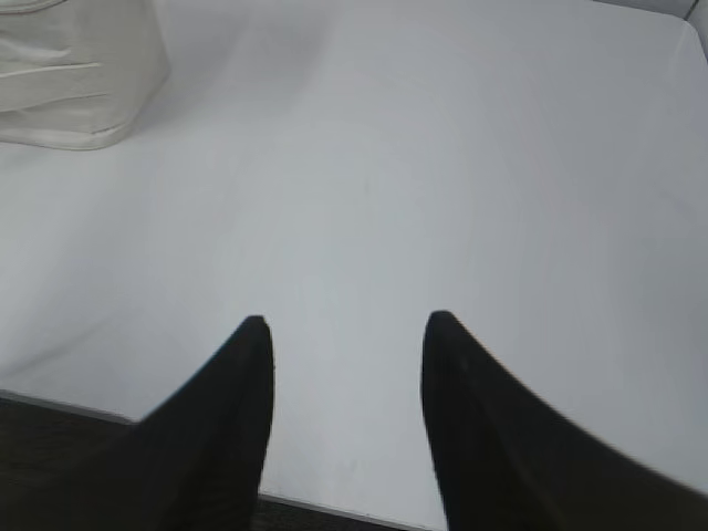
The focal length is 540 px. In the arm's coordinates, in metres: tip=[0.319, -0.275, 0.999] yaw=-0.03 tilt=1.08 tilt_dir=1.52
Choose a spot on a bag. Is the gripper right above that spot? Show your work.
Bag: pixel (77, 83)
Where the gripper would land: (331, 529)
Gap right in the image ≈ -0.173 m
Gap up in the image ≈ 0.258 m
Image right, in the arm's axes = (cos(yaw), sin(yaw)) = (cos(-0.03), sin(-0.03)) = (1.000, -0.030)
Image up, in the arm's axes = (-sin(yaw), cos(yaw)) = (0.030, 1.000)
Move = gap right × image right + gap up × image up = -0.173 × (1.000, -0.030) + 0.258 × (0.030, 1.000) = (-0.165, 0.263) m
Goal = tip + move = (0.319, -0.275) + (-0.165, 0.263) = (0.154, -0.012) m
Distance to move = √((-0.165)² + 0.263²) = 0.310 m
Lined up (within 0.02 m)? 0.310 ≥ 0.02, so no
